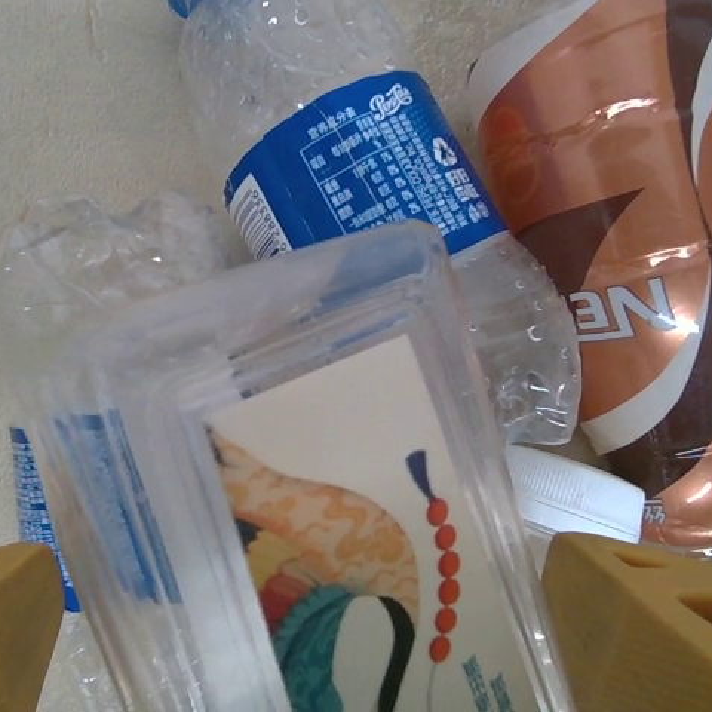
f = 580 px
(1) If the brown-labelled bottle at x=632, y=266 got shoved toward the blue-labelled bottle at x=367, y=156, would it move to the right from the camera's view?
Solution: No
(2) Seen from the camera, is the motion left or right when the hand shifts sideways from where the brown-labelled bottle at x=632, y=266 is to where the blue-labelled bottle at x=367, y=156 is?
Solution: Left
